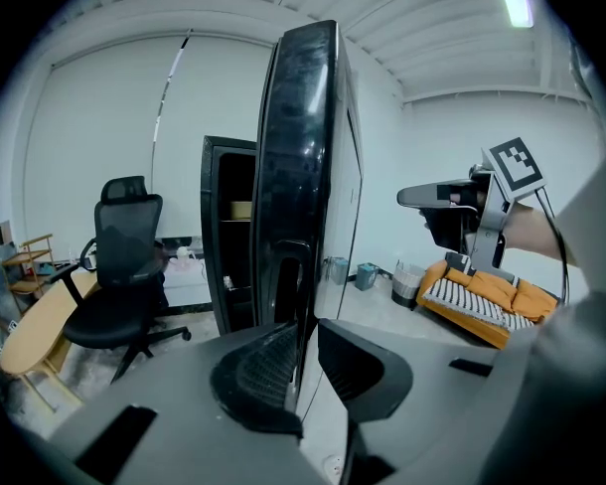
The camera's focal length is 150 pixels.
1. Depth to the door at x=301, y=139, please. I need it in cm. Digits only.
9.1
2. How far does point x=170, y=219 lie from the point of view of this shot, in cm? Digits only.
95.9
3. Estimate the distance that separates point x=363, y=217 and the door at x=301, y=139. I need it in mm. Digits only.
1764
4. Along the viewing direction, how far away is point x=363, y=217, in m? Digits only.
1.687
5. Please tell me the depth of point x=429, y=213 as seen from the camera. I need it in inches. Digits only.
7.1
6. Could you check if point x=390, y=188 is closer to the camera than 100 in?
Yes
